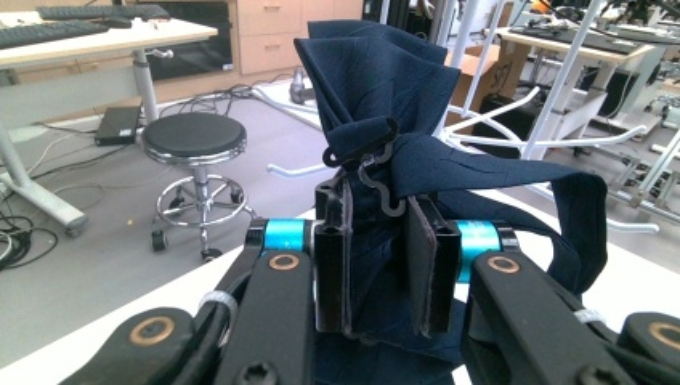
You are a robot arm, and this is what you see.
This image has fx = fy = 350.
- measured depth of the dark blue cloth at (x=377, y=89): 0.098m
